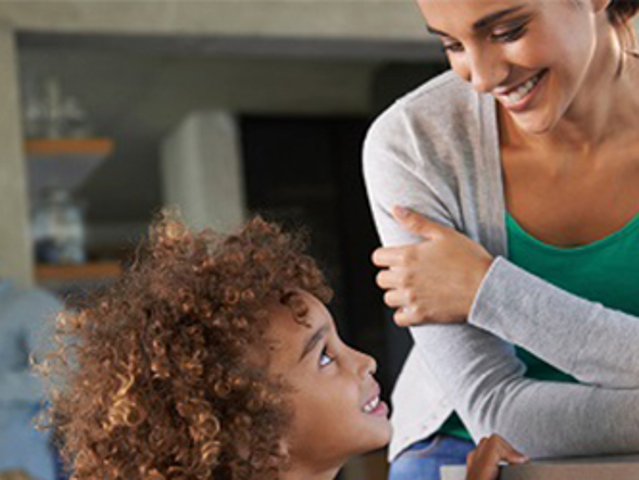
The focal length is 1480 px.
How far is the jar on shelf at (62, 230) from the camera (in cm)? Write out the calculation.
Opposite edges: (58, 188), (58, 264)
True size ≈ 24.6 cm
Size in pixels = 264 - 188 = 76 px
Distance from the camera = focal length · true size / size in pixels = 1480 · 24.6 / 76 = 479.1 cm
